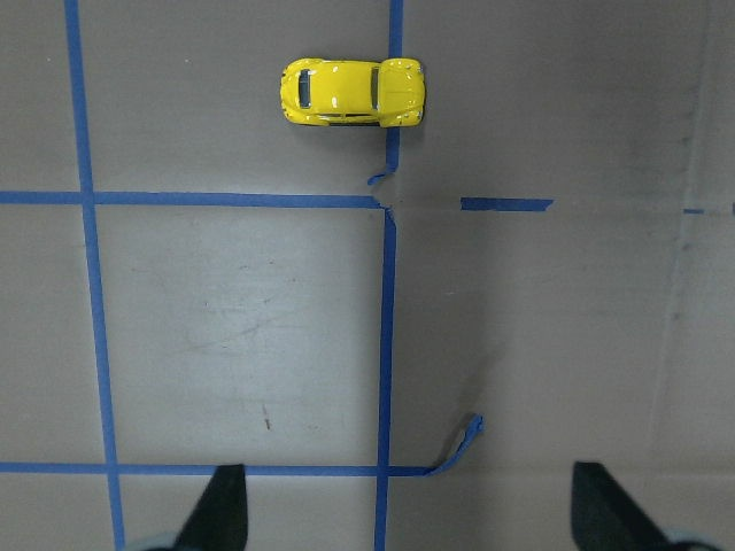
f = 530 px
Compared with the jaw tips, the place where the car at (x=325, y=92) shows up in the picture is higher.
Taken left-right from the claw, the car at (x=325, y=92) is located 0.044m to the left.
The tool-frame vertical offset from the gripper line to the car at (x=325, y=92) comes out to 0.165m up.
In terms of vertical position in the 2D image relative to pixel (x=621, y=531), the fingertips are further up.
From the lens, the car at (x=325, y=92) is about 0.375m away.
